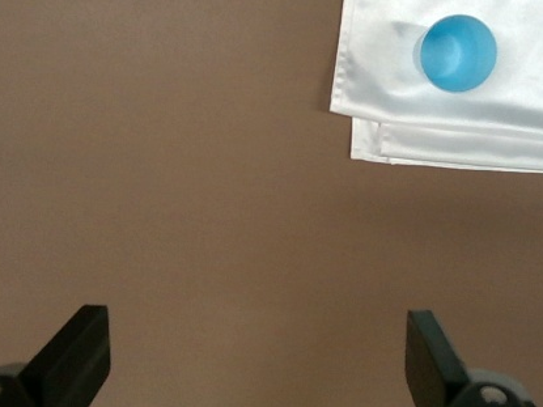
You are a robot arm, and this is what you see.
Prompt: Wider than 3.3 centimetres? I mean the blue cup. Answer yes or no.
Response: yes

